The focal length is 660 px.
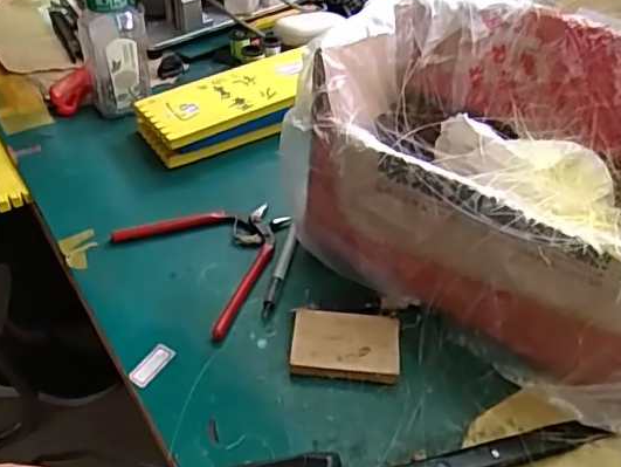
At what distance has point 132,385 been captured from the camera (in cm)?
44.2

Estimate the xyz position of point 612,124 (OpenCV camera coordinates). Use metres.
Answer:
(0.207, -0.076, 0.470)

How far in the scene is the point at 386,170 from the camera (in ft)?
1.44

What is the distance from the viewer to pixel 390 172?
437 mm

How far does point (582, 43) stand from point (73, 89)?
18.77 inches

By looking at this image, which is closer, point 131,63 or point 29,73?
point 131,63

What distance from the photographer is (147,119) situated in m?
0.61

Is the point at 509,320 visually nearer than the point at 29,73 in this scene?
Yes

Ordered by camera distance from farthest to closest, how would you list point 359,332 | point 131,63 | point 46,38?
point 46,38 > point 131,63 > point 359,332

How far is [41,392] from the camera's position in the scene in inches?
43.59

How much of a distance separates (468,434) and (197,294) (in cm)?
21.3

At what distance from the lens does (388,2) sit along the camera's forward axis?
48.4 centimetres

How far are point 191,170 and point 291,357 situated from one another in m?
0.25

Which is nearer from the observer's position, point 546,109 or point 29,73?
point 546,109

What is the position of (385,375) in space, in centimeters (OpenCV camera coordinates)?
(4.8, 9.2, 44.0)

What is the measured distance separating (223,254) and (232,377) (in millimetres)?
115

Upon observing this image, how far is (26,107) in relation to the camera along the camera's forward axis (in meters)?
0.65

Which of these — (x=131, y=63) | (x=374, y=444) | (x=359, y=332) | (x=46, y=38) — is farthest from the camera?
(x=46, y=38)

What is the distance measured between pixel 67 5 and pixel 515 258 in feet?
2.33

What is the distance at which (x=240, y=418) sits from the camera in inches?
16.70

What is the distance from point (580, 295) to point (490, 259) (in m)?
0.05

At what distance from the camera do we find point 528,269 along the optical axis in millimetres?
400

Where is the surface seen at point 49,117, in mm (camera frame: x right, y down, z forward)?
(-265, -117, 642)
